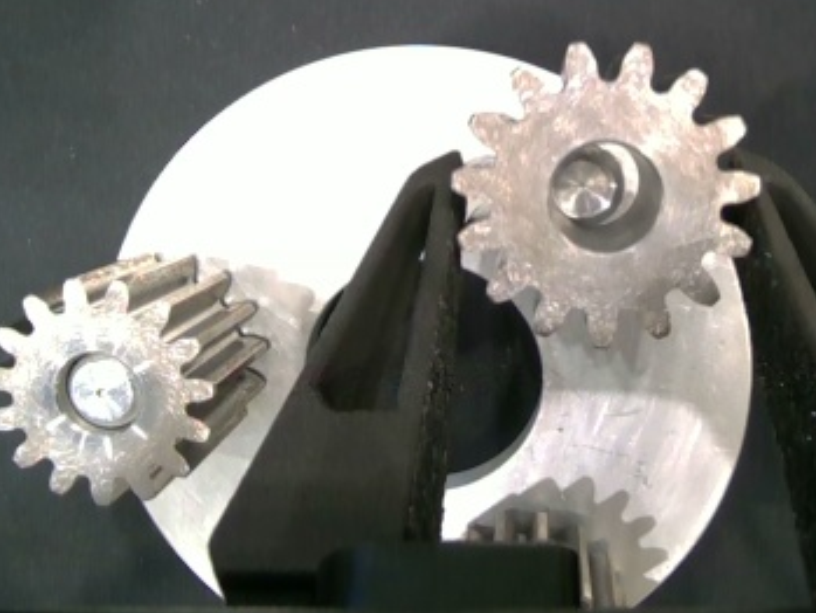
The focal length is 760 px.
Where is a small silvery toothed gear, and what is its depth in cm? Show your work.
Position in the image: (129, 382)
Edge pixels: (93, 271), (164, 484)
Apparent size = √((164 - 93)² + (484 - 271)²) = 225 px
Real size ≈ 4.0 cm
Depth = focal length · real size / apparent size = 760 · 4.0 / 225 = 13.5 cm
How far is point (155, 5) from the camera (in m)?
0.158
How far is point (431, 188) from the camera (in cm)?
10.5
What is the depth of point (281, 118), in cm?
15.2
